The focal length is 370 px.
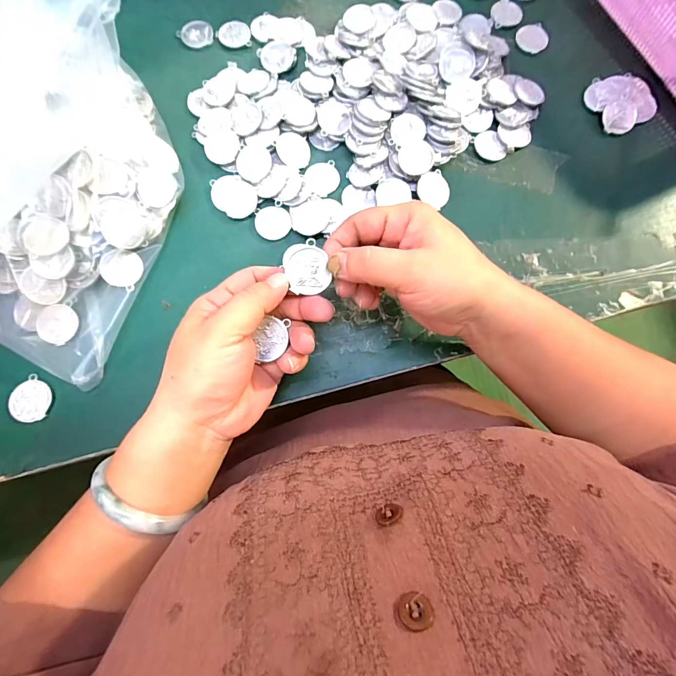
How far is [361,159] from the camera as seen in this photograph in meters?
0.315

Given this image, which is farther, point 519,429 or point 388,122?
point 388,122

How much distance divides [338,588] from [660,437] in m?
0.220

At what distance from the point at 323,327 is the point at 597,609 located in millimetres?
217

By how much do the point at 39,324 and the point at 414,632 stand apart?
0.312 m

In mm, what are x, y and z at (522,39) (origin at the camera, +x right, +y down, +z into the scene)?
(172, -278, 349)

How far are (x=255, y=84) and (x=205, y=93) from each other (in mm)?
45

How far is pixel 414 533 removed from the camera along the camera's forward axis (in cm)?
16.3

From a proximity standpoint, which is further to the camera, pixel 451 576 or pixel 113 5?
pixel 113 5

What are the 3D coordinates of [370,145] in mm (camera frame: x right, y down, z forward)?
(27, -161, 313)

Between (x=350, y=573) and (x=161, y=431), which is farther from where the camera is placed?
(x=161, y=431)

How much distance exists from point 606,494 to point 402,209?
178 millimetres

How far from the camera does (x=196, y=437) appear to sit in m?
0.212

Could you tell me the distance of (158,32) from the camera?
13.98 inches

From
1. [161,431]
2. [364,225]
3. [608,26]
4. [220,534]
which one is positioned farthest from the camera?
[608,26]

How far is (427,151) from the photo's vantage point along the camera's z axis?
308 mm

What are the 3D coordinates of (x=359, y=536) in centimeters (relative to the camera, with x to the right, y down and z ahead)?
(0.9, 8.9, 16.7)

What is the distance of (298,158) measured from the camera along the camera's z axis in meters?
0.318

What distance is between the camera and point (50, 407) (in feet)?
0.898

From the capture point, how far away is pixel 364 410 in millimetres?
317

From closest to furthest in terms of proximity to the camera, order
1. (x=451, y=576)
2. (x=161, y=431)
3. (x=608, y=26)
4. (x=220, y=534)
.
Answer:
(x=451, y=576) < (x=220, y=534) < (x=161, y=431) < (x=608, y=26)

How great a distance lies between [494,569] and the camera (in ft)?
0.495

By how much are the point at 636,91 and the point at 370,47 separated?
0.241 meters
